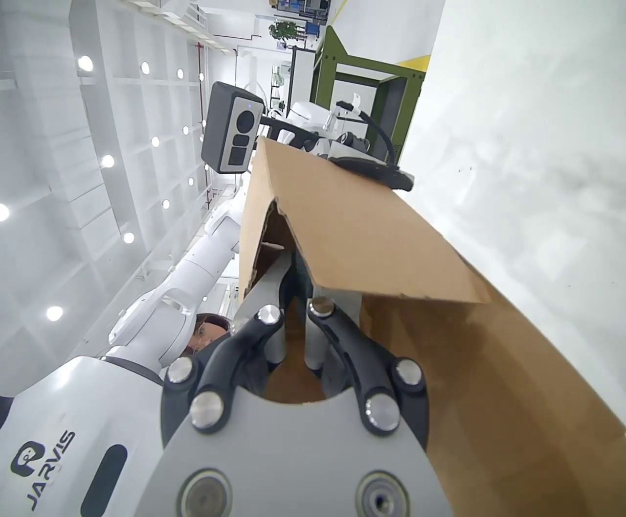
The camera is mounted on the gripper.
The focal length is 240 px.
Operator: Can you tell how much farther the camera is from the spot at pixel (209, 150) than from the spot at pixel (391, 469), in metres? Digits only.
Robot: 0.156
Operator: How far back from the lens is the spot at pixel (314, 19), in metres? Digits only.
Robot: 4.022
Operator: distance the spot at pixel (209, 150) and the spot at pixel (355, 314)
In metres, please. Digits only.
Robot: 0.185
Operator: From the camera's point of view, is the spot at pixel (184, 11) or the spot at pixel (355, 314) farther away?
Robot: spot at pixel (184, 11)
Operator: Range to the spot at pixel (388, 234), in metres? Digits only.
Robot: 0.099
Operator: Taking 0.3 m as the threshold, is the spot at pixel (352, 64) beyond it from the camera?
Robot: yes
